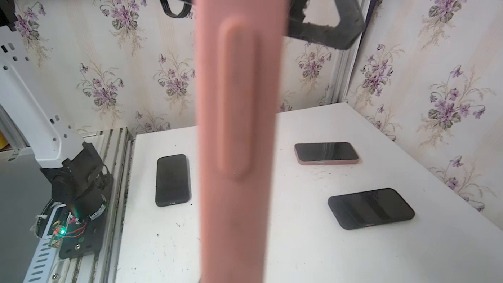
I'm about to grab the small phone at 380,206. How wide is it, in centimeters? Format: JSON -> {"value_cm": 7.3}
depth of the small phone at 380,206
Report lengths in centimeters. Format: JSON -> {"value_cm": 49.0}
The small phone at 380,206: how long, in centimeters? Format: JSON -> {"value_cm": 15.4}
